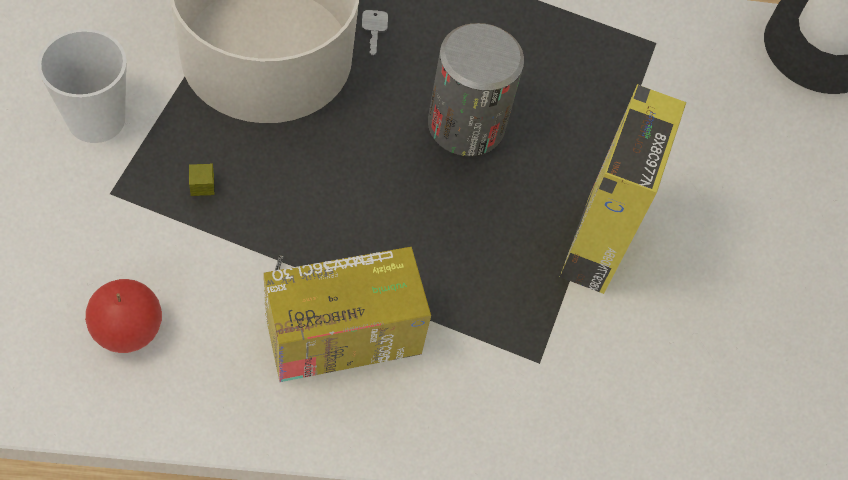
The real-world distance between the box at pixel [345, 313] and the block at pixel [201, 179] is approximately 20.7cm.
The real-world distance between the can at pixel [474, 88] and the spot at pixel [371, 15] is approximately 21.0cm.
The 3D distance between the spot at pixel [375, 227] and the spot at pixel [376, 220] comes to 0.7cm.
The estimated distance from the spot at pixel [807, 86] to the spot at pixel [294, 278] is 57.6cm.
